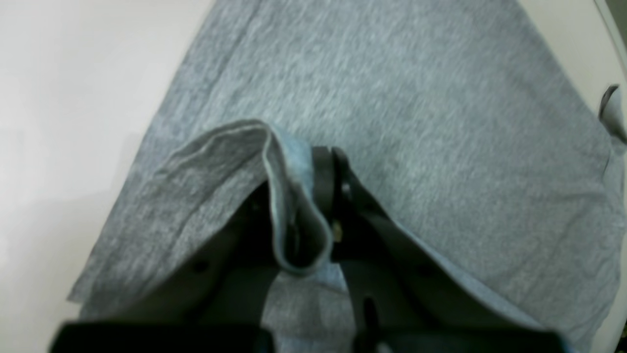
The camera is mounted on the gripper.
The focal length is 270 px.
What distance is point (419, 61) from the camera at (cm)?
21.1 centimeters

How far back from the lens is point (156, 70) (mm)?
141 millimeters

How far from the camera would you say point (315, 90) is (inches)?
6.9 inches

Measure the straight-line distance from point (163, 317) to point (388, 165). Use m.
0.176 meters

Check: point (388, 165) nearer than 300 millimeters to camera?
yes

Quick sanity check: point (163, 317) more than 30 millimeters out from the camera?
yes

